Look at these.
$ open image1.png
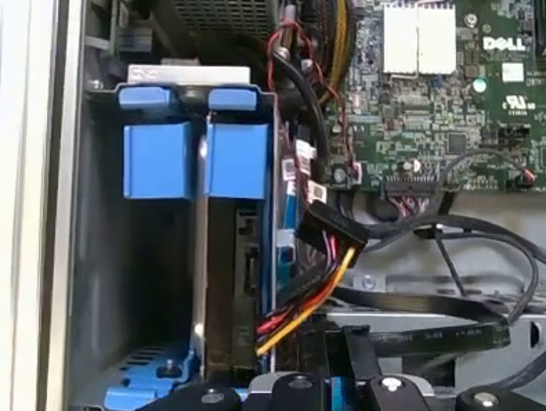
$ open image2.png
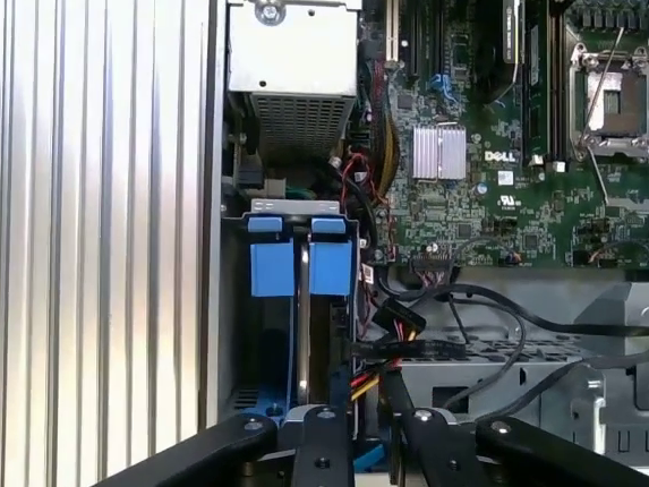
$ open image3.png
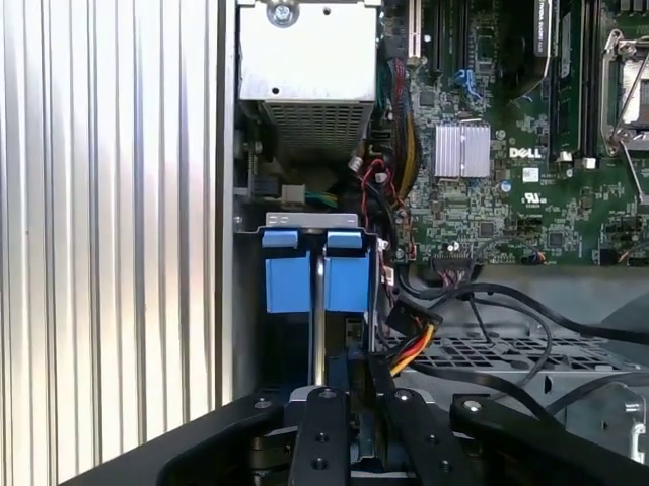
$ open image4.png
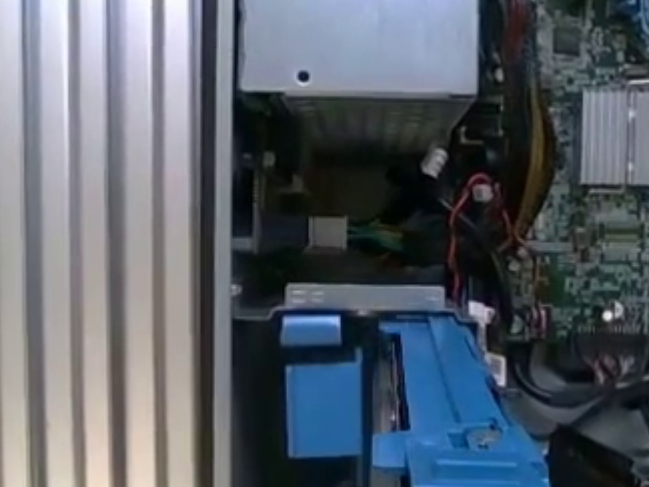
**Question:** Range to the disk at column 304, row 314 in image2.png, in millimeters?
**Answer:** About 229 mm

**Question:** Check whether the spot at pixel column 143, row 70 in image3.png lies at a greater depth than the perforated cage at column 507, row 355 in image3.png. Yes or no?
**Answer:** Yes

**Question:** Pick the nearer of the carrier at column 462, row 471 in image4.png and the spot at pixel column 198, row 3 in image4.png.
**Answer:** The carrier at column 462, row 471 in image4.png

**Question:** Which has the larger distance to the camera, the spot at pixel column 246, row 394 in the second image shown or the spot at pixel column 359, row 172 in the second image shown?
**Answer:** The spot at pixel column 359, row 172 in the second image shown

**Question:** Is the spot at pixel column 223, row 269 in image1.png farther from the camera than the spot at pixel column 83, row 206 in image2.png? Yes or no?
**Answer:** No

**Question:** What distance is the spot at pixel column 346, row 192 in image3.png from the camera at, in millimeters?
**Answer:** About 322 mm

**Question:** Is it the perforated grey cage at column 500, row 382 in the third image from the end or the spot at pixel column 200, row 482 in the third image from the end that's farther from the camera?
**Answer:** The perforated grey cage at column 500, row 382 in the third image from the end

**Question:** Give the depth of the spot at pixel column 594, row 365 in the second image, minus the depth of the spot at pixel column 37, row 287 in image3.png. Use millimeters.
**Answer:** -85 mm

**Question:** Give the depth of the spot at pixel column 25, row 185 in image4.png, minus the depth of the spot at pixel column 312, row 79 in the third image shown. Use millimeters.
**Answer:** 191 mm

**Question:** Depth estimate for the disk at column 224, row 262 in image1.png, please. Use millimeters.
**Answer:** About 198 mm

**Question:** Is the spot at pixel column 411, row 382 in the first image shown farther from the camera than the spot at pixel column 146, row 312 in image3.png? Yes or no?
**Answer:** No

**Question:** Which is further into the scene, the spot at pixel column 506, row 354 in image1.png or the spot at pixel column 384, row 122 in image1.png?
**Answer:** The spot at pixel column 384, row 122 in image1.png

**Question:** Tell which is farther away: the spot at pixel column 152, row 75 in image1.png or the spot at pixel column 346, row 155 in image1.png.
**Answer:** The spot at pixel column 346, row 155 in image1.png

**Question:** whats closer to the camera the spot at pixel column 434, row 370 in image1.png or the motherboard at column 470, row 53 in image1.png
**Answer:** The spot at pixel column 434, row 370 in image1.png

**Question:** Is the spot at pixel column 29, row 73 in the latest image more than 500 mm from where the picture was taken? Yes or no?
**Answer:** No

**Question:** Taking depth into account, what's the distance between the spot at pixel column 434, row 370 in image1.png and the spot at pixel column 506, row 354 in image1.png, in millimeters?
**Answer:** About 33 mm

